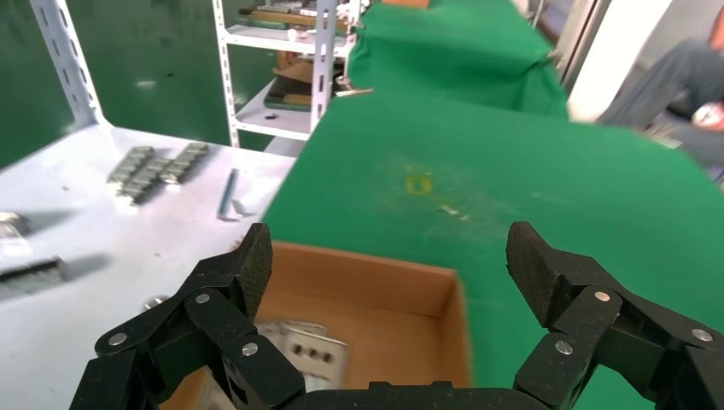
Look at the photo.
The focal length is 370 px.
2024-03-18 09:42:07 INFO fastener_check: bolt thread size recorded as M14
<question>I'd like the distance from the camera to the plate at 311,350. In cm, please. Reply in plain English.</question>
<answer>Judging by eye, the plate at 311,350 is 28.6 cm from the camera.</answer>
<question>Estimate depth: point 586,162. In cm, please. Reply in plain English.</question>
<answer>The distance from the camera to point 586,162 is 56.6 cm.</answer>
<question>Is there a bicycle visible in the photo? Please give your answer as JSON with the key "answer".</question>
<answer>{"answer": "no"}</answer>
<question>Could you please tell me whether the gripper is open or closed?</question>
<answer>It is open</answer>
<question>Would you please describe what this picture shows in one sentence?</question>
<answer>A black two-fingered gripper is held above a cardboard box containing metal parts, beside a green-covered surface and a white shelf with small metal pieces on it.</answer>
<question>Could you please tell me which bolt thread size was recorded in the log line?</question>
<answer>M14</answer>
